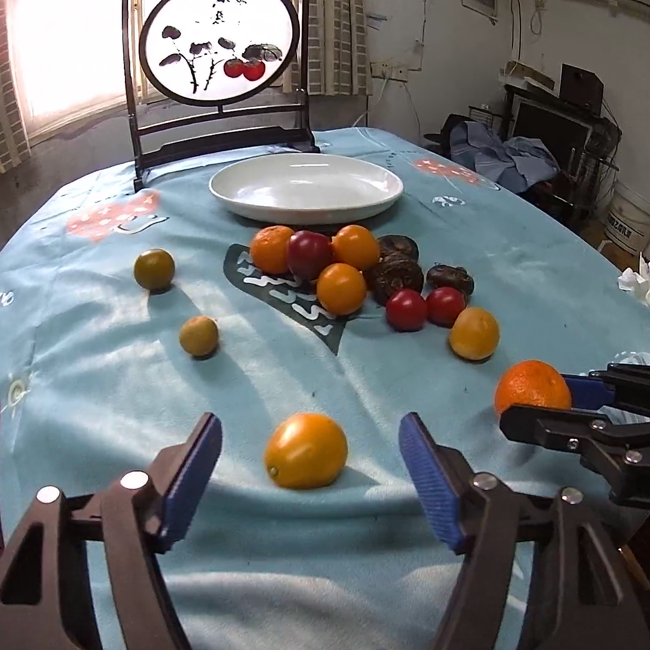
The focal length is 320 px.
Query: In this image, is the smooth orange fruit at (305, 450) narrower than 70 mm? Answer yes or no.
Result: Yes
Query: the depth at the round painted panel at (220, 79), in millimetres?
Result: 454 mm, roughly.
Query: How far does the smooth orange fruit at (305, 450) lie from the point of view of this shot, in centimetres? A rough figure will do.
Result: Maybe 14 cm.
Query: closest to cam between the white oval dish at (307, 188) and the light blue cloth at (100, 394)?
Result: The light blue cloth is closer.
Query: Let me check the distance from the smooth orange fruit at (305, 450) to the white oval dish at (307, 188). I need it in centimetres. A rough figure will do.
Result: It comes to 39 cm.
